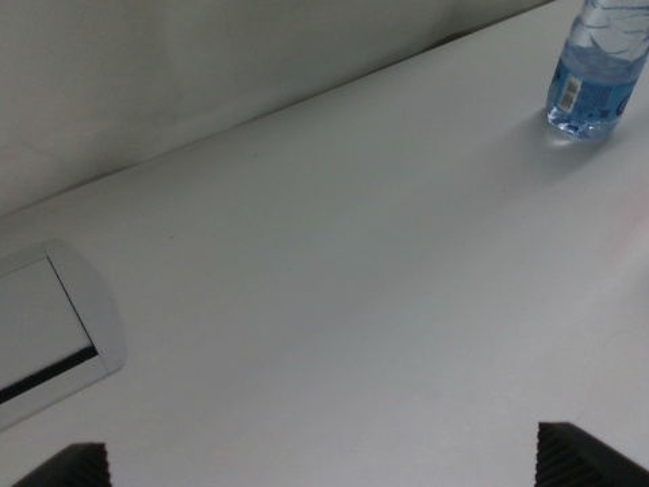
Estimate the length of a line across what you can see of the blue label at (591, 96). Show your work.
Physical size: about 6.0 cm
Opposite edges: (551, 85), (625, 106)
Size in pixels = sqrt((625 - 551)^2 + (106 - 85)^2) = 77 px
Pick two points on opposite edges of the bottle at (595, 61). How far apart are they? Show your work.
Physical size: about 5.9 cm
Opposite edges: (562, 50), (637, 77)
Size in pixels = sqrt((637 - 562)^2 + (77 - 50)^2) = 80 px
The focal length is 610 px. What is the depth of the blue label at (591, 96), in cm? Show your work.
Distance from the camera = focal length * physical size / size in pixels = 610 * 6.0 / 77 = 47.5 cm
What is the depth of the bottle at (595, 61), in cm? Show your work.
Distance from the camera = focal length * physical size / size in pixels = 610 * 5.9 / 80 = 45.0 cm
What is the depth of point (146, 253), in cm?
44.5
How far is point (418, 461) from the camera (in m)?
0.356
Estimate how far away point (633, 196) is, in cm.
47.4
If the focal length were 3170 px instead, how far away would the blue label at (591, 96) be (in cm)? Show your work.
Distance from the camera = focal length * physical size / size in pixels = 3170 * 6.0 / 77 = 247.0 cm
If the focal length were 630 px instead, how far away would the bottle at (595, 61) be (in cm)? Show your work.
Distance from the camera = focal length * physical size / size in pixels = 630 * 5.9 / 80 = 46.5 cm
